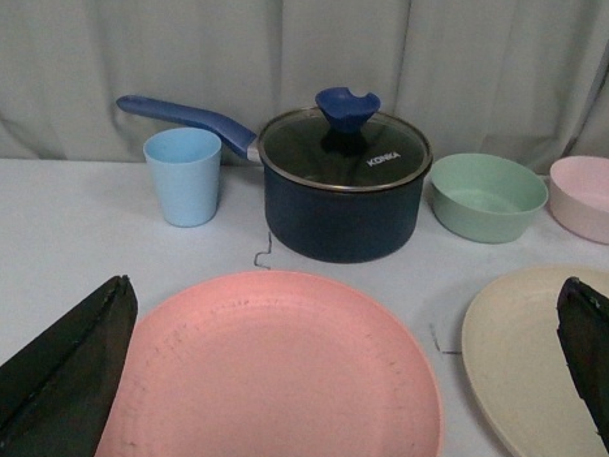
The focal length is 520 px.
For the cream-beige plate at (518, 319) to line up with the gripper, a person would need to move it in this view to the left.
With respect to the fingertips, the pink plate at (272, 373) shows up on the left side of the frame.
